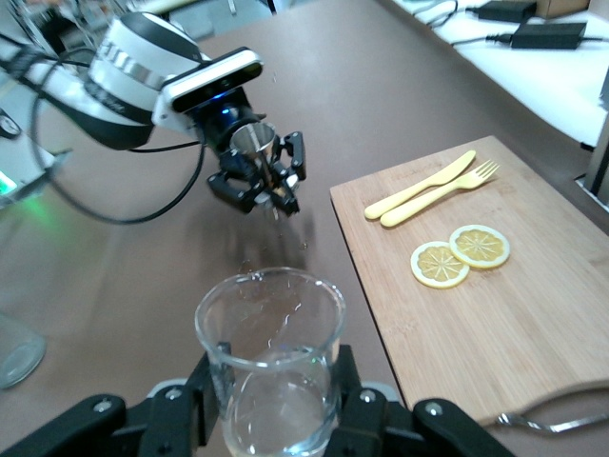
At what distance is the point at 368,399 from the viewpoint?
11.3cm

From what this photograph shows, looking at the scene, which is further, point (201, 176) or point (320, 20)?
point (320, 20)

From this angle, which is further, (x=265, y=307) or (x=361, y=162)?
(x=361, y=162)

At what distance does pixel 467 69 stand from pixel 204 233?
0.56 metres

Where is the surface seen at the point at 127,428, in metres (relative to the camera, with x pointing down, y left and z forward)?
(0.058, 0.052, 0.106)

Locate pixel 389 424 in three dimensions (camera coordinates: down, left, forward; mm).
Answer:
(57, -24, 108)

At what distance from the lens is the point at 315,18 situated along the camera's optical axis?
1.13m

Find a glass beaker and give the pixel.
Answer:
[271, 357]

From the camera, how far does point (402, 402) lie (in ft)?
1.02

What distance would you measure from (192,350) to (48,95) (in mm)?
322

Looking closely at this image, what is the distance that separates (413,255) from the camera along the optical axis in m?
0.39

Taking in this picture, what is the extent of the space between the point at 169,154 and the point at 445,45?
24.30 inches

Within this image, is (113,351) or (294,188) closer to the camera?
(294,188)

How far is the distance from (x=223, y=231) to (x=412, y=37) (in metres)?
0.65

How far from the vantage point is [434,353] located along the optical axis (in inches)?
12.54

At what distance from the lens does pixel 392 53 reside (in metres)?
0.80

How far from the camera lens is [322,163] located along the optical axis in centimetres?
58.9

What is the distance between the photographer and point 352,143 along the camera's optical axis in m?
0.60
